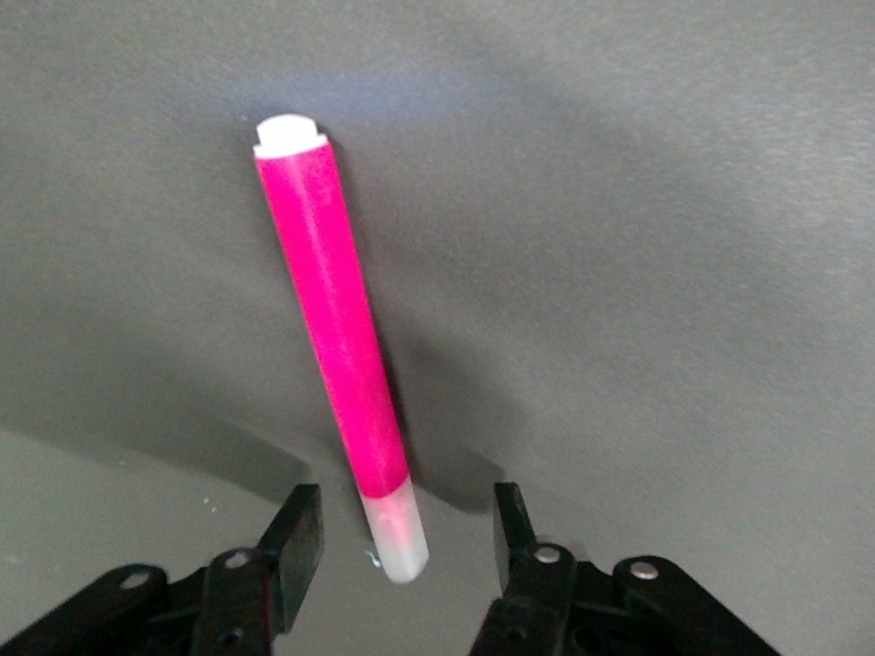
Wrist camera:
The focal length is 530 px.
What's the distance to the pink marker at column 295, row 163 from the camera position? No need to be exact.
The pink marker at column 295, row 163 sits about 11 centimetres away.
